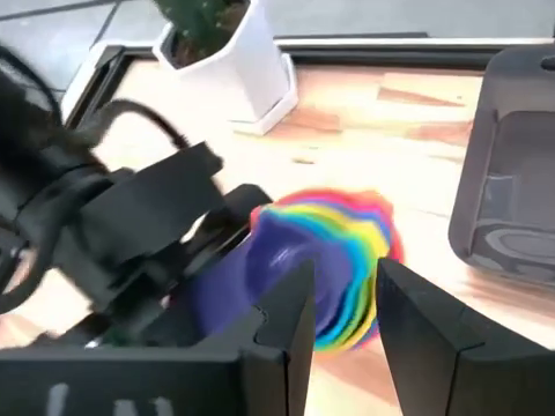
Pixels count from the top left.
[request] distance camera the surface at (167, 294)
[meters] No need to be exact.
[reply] Looks like 0.20m.
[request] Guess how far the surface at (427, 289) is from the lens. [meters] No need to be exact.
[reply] That's 0.08m.
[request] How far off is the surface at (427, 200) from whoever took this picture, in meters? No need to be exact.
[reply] 0.37m.
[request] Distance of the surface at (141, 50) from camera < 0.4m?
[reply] no
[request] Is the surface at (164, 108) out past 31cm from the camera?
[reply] yes
